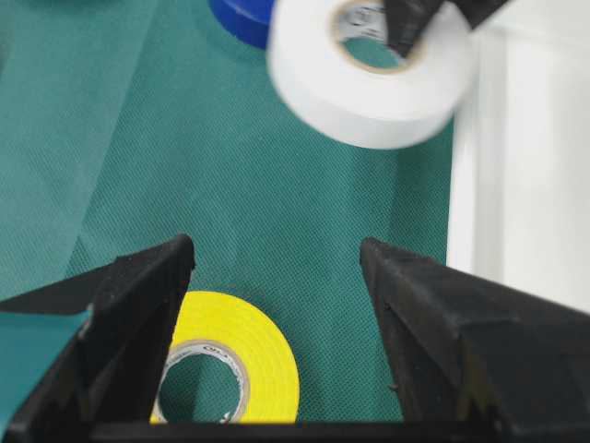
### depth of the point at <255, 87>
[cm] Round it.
Depth: 29 centimeters.

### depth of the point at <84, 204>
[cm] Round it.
Depth: 26 centimeters.

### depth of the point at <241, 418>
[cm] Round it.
Depth: 22 centimeters.

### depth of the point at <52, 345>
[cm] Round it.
Depth: 8 centimeters.

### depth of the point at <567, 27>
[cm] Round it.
Depth: 33 centimeters.

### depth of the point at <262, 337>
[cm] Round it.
Depth: 23 centimeters.

